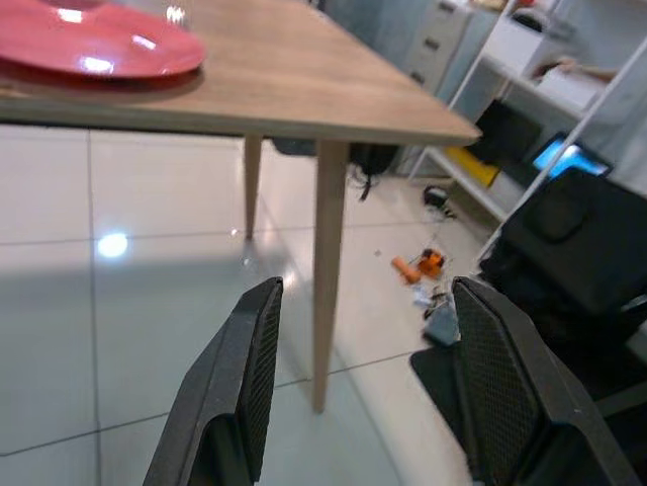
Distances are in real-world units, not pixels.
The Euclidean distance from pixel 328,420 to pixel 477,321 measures 0.878 m.
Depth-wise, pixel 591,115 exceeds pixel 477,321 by 1.097 m.
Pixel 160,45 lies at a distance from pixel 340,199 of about 0.296 m.
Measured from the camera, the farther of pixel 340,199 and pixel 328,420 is pixel 328,420.
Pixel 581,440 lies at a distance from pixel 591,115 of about 1.398 m.
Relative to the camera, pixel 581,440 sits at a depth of 0.063 m.
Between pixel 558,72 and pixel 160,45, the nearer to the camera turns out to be pixel 160,45.
